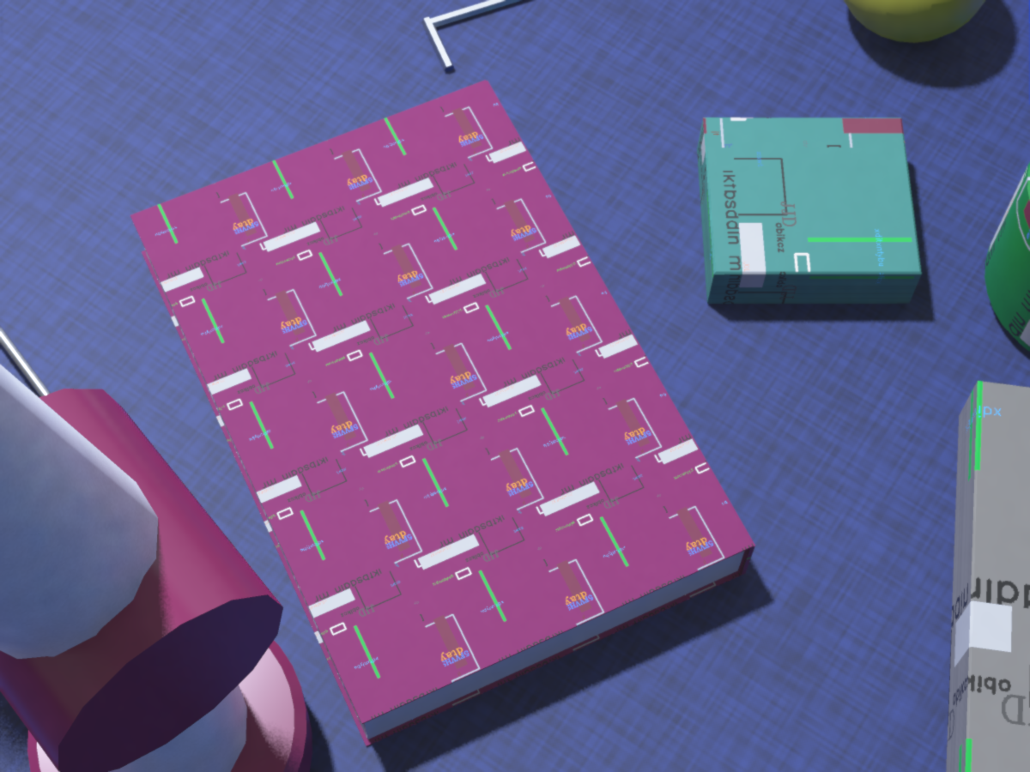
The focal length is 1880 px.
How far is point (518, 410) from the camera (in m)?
0.73
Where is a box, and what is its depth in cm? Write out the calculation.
Position in the image: (807, 211)
Edges: (701, 210), (912, 210)
Span in pixels = 912 − 701 = 211 px
True span ≈ 8.7 cm
Depth = focal length × true span / span in pixels = 1880 × 8.7 / 211 = 77.5 cm
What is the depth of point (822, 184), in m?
0.78
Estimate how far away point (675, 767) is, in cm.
69.5
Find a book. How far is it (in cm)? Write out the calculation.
Position in the image: (437, 407)
Edges: (330, 139), (565, 655)
Span in pixels = √((565 − 330)² + (655 − 139)²) = 567 px
True span ≈ 23.6 cm
Depth = focal length × true span / span in pixels = 1880 × 23.6 / 567 = 78.3 cm
